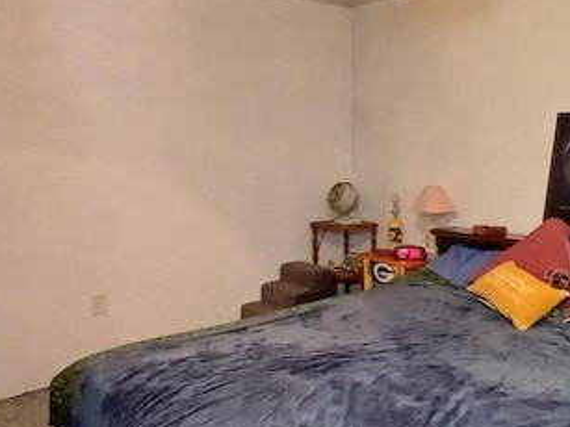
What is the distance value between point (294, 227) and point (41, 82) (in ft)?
5.95

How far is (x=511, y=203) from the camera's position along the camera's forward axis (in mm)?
3416

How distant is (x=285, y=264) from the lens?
166 inches

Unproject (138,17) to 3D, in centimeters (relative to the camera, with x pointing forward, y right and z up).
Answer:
(365, -81, 110)

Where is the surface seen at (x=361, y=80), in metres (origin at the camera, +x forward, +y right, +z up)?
(4.37, 0.57, 0.95)

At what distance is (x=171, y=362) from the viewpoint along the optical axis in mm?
2224

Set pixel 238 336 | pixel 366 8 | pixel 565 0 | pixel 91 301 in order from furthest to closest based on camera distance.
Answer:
1. pixel 366 8
2. pixel 91 301
3. pixel 565 0
4. pixel 238 336

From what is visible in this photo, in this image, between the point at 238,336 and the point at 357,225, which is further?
the point at 357,225

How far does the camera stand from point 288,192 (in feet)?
14.1

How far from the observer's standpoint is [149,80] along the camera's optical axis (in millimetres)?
3724

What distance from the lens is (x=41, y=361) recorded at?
11.6ft

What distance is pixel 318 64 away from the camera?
432 cm

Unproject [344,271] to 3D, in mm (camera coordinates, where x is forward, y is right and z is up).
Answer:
(3993, 412, -400)

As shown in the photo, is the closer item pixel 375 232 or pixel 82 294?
pixel 82 294

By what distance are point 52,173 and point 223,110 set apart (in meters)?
1.10

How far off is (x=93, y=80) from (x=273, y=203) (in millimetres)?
1361

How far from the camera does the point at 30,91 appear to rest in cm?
339

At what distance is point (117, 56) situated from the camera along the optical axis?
3614 mm

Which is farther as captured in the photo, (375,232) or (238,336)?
(375,232)

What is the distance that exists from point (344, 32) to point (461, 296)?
2308mm

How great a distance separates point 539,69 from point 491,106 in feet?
1.17

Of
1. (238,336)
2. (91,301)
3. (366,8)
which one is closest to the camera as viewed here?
(238,336)

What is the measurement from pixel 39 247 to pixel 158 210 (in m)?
0.69
